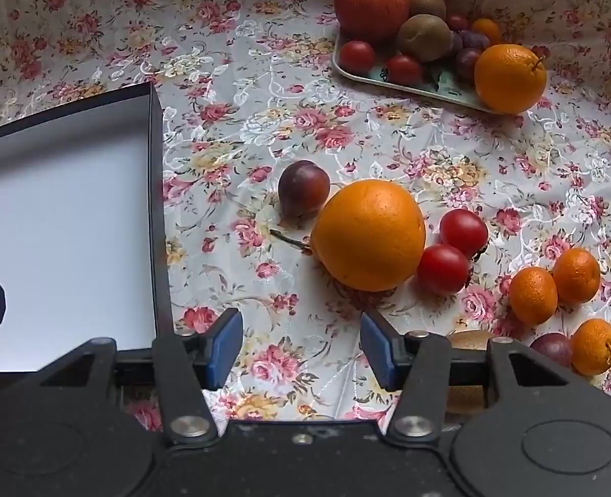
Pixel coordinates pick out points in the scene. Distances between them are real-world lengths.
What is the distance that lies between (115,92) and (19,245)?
0.147 meters

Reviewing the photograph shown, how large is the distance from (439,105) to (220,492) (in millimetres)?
353

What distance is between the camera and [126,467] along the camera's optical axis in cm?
4.6

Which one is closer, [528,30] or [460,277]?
[460,277]

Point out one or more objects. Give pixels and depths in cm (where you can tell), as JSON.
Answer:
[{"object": "dark plum", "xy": [550, 348]}, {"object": "pale tray", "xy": [443, 89], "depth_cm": 33.2}, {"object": "floral cloth", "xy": [243, 102], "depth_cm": 31.3}, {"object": "big orange", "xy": [369, 235], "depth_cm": 20.5}, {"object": "kiwi", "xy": [468, 340]}, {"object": "apple", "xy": [371, 6], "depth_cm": 29.7}]

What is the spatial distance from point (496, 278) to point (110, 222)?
0.286 metres

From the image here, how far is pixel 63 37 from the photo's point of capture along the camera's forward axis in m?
0.322

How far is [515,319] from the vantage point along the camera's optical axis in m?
0.242

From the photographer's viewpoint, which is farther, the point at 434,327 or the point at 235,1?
the point at 235,1

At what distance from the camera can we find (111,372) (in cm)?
7.3

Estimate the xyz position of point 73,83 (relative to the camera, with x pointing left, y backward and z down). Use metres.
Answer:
(0.253, -0.330, -0.174)

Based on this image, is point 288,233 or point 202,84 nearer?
point 288,233

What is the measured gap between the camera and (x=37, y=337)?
8.66 inches

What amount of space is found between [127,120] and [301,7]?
241 millimetres

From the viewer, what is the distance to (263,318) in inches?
9.45

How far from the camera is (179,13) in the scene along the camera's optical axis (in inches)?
13.94

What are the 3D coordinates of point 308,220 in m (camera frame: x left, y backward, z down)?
(-0.002, -0.269, -0.020)

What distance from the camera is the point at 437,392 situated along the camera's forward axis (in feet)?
0.221
